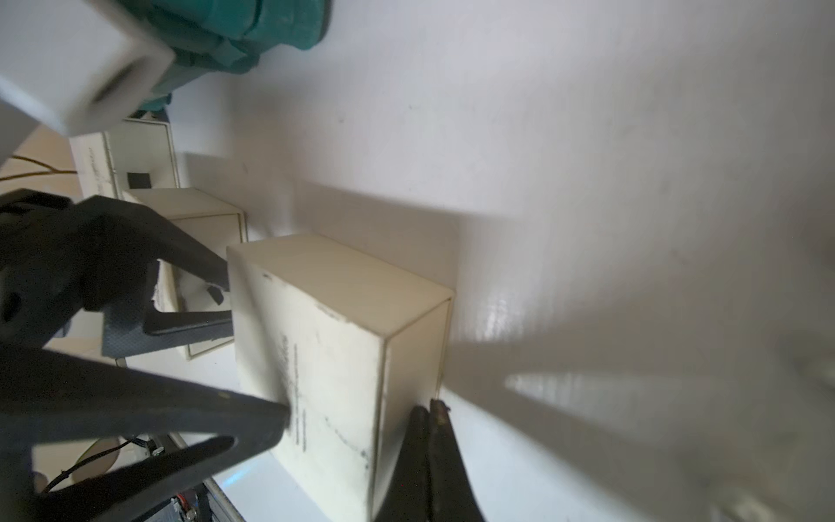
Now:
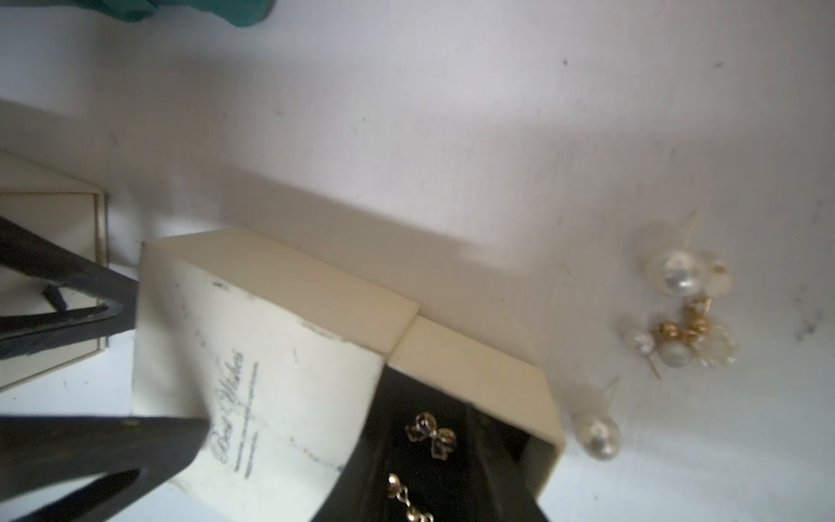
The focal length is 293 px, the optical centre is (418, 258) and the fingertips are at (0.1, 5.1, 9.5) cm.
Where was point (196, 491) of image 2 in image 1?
[278, 458]
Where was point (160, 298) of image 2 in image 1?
[251, 296]
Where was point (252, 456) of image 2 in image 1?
[304, 432]
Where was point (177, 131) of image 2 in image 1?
[278, 155]
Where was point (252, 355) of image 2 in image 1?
[292, 337]
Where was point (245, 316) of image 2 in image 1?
[283, 302]
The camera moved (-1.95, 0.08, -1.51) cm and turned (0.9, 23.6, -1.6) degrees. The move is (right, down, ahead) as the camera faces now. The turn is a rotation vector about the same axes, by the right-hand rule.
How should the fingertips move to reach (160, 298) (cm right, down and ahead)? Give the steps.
In image 1: (251, 296)
Lens distortion: small
Corrected for the turn = (251, 296) rotated by (-0.9, -23.6, 1.6) degrees = (22, 310)
Parallax in x = 22 - 160 = -138 px
Pixels from centre = 22 - 418 = -396 px
Depth = (focal length * move right - pixels from centre * move ahead) / parallax = (293 * (-1.95) - (-396) * (-1.51)) / (-138) = (-571.35 - 597.96) / (-138) = -1169.31 / (-138) = 8.5 cm
Right of the camera = (x - centre x) * depth / focal length = (160 - 418) * 8.5 / 293 = -7.5 cm
Down from the camera = (y - centre y) * depth / focal length = (298 - 258) * 8.5 / 293 = 1.2 cm
Offset = (right, down, depth) - fingertips = (-7.5, 1.2, 8.5) - (0.1, 5.1, 9.5) = (-7.6, -3.9, -1.0) cm
Between the fingers? no
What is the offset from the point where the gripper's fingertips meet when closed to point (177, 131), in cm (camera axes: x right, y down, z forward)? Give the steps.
In image 1: (278, 155)
Lens distortion: small
Corrected for the turn = (278, 155) rotated by (-0.9, -23.6, 1.6) degrees = (86, 115)
Parallax in x = 86 - 177 = -91 px
Pixels from centre = 86 - 418 = -332 px
Depth = (focal length * move right - pixels from centre * move ahead) / parallax = (293 * (-1.95) - (-332) * (-1.51)) / (-91) = (-571.35 - 501.32) / (-91) = -1072.67 / (-91) = 11.8 cm
Right of the camera: about -9.8 cm
Down from the camera: about -4.8 cm
Offset = (right, down, depth) - fingertips = (-9.8, -4.8, 11.8) - (0.1, 5.1, 9.5) = (-9.9, -9.9, 2.3) cm
Between the fingers? no
